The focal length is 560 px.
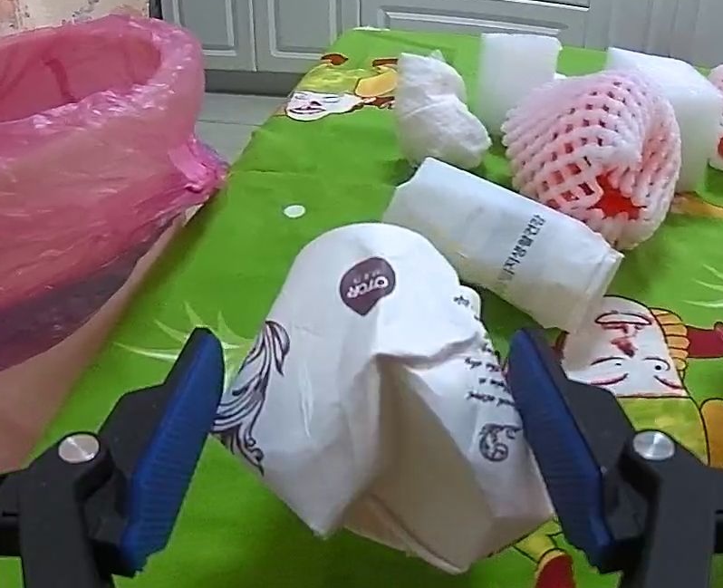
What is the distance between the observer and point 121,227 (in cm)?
20.6

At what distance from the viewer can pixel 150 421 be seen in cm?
9.0

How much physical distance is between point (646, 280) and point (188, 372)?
204 mm

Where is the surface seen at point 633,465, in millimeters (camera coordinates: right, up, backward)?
(41, -28, -76)

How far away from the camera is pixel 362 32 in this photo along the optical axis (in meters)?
0.512

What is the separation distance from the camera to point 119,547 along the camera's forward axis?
0.219ft

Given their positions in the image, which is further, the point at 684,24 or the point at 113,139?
the point at 684,24

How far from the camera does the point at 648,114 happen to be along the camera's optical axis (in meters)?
0.204

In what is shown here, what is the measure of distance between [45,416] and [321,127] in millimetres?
236

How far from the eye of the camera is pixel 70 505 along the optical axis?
0.220 feet

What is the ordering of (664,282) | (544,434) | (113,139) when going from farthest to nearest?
1. (664,282)
2. (113,139)
3. (544,434)

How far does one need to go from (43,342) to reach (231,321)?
8.0 centimetres

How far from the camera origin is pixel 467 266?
8.35 inches

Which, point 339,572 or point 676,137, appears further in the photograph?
point 676,137

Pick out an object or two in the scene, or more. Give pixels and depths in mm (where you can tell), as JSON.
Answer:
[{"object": "pink foam fruit net", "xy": [591, 155]}, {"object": "white paper packet", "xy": [502, 238], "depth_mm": 205}, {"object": "crumpled white paper bag", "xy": [378, 382], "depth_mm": 108}]

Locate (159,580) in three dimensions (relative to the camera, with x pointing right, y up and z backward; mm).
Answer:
(-57, -85, -140)

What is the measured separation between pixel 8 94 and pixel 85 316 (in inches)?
8.71

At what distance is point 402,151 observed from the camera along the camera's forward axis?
29.5 cm
